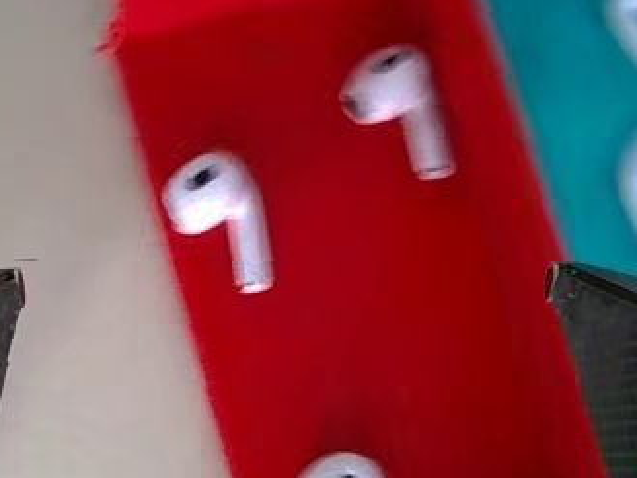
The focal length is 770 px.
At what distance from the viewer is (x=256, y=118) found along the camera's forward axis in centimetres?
21.7

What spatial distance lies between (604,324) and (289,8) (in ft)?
0.52

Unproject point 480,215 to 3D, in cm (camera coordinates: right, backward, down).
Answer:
(4.6, -22.7, -0.7)

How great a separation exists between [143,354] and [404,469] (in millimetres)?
76

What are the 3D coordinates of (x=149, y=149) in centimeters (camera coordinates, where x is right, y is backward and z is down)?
(-4.7, -20.8, -2.5)

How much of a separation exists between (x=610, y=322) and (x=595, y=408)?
0.01m

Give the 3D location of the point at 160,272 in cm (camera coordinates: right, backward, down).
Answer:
(-4.4, -20.8, 0.9)

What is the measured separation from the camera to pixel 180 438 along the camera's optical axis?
200mm

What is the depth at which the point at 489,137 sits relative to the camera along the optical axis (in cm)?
21.4

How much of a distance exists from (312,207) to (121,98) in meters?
0.06

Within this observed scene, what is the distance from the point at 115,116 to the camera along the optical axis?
8.32 inches

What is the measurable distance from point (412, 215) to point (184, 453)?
3.60 inches

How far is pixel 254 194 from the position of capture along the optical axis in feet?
0.68

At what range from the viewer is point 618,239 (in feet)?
0.77

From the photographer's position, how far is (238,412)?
0.20 metres

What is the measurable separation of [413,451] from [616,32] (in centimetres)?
14.5

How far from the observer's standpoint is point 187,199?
198mm

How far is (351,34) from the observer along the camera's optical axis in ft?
0.75
